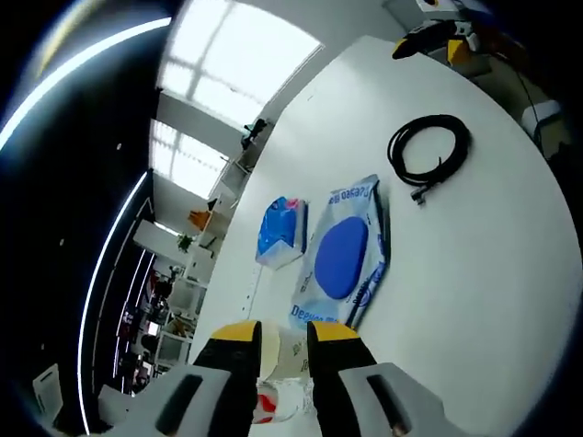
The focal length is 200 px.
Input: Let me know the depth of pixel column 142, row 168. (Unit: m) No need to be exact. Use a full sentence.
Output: Pixel column 142, row 168 appears at a camera distance of 3.3 m.
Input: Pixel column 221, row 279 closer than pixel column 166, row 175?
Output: yes
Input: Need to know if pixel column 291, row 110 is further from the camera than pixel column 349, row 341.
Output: yes
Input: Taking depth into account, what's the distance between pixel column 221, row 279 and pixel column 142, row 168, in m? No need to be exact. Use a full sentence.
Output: The 3D distance between pixel column 221, row 279 and pixel column 142, row 168 comes to 4.2 m.
